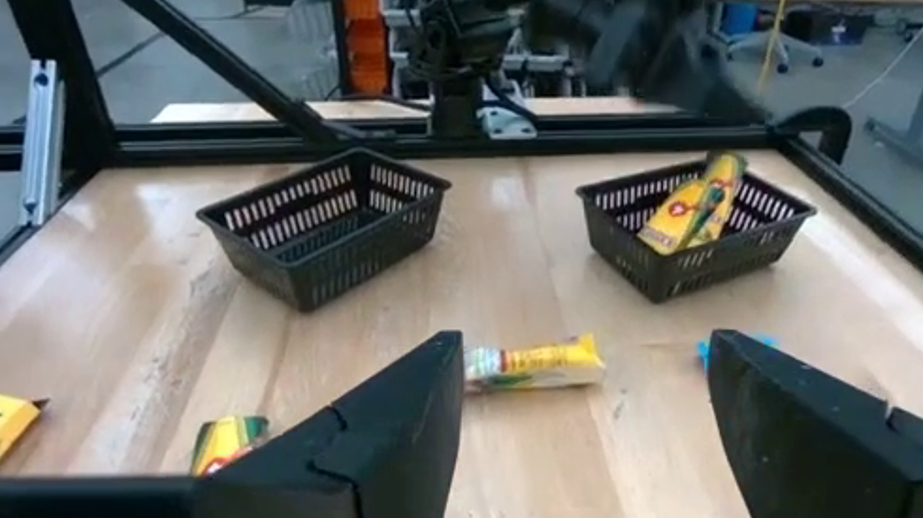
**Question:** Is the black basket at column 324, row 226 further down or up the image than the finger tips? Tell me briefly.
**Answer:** The black basket at column 324, row 226 is further up in the image.

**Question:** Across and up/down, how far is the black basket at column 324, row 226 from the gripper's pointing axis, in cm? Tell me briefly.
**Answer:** It's 18.2 cm left and 10.6 cm down.

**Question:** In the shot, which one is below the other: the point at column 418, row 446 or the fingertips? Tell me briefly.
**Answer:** In the shot, the point at column 418, row 446 is below the fingertips.

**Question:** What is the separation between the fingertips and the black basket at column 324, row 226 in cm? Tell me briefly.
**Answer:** About 44.6 cm from the black basket at column 324, row 226.

